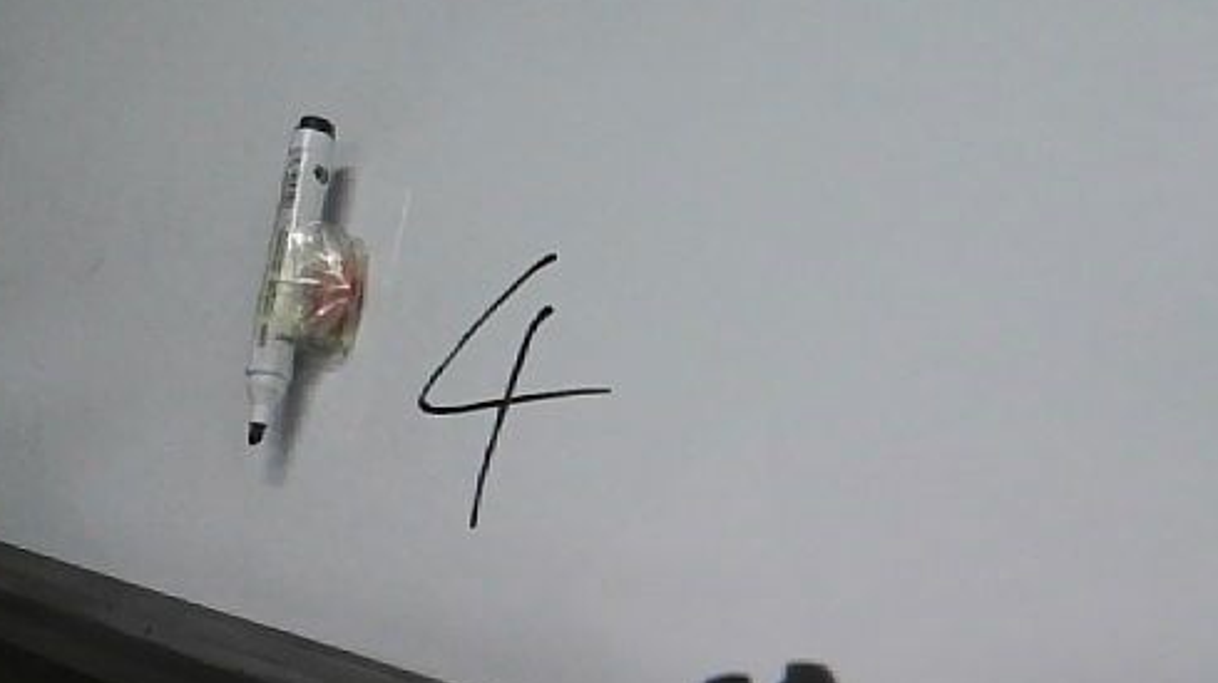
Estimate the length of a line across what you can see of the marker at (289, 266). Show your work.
Real size: about 13.0 cm
Edges: (255, 444), (318, 117)
Size in pixels = sqrt((318 - 255)^2 + (444 - 117)^2) = 333 px
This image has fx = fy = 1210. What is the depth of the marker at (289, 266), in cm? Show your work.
Distance from the camera = focal length * real size / size in pixels = 1210 * 13.0 / 333 = 47.2 cm
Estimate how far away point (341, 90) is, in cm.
50.6
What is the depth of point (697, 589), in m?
0.35
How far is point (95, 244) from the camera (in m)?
0.56
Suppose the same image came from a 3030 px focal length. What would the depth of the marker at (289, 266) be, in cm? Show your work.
Distance from the camera = focal length * real size / size in pixels = 3030 * 13.0 / 333 = 118.3 cm
